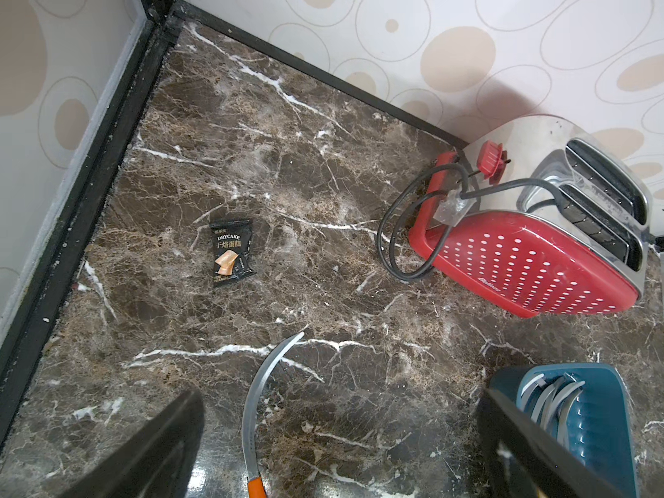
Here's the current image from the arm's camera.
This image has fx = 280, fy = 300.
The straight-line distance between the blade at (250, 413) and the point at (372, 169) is 37.1 centimetres.
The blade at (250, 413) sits 34.7 centimetres from the camera.
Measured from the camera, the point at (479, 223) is 32.9 centimetres away.
